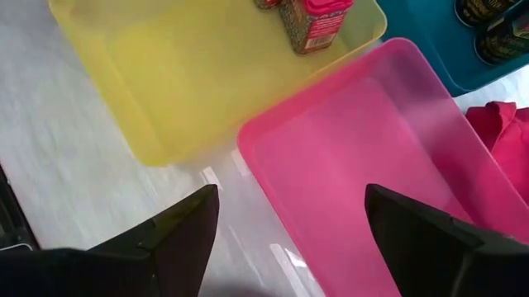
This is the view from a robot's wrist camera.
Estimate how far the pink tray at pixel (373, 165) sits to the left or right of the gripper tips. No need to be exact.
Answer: About 4 inches right.
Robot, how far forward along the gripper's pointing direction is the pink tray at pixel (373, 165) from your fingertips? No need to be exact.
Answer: 7 inches from the fingertips.
